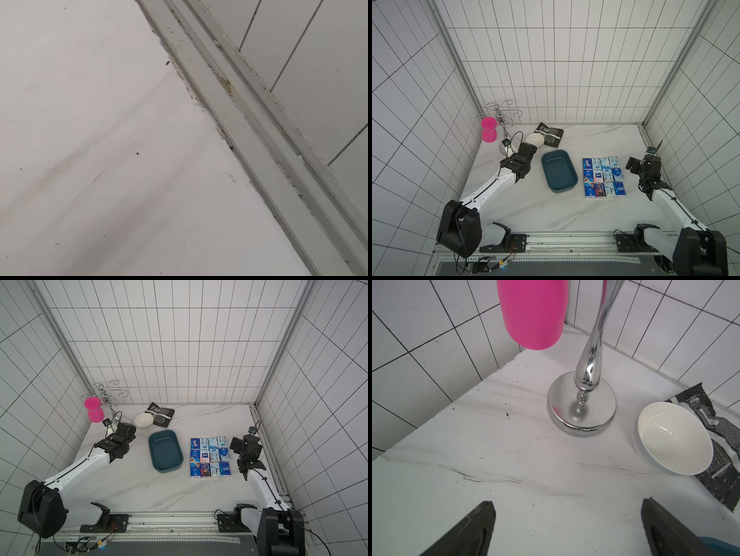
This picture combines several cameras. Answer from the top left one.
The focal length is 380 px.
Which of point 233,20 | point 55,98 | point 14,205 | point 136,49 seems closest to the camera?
point 14,205

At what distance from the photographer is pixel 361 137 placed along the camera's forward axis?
1.090 feet

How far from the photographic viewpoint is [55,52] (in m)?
0.326

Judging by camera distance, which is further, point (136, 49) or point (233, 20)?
point (233, 20)

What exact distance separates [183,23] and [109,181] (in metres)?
0.180

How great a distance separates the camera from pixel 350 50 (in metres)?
0.327

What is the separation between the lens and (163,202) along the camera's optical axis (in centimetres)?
27.1

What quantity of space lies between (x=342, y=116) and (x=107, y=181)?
189 mm

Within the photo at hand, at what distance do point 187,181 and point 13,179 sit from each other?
0.125 meters

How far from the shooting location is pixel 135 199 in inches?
10.49

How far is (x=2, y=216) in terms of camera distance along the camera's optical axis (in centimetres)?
23.6

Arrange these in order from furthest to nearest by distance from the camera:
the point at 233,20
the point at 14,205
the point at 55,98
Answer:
the point at 233,20
the point at 55,98
the point at 14,205

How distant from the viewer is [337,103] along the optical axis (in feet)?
1.125

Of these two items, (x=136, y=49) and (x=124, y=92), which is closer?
(x=124, y=92)

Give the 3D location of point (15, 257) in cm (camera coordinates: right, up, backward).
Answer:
(-10.7, -7.2, -22.4)

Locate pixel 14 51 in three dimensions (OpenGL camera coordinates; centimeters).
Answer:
(-15.1, 7.3, -31.9)

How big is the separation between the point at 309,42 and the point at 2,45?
259 mm

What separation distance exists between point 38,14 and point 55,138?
0.138 m

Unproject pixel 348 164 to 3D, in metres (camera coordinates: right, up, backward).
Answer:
(0.118, -0.020, -0.342)

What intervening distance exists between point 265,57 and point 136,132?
0.511ft

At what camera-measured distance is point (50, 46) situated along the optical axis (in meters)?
0.329

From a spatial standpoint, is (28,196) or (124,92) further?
(124,92)

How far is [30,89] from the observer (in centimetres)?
29.9
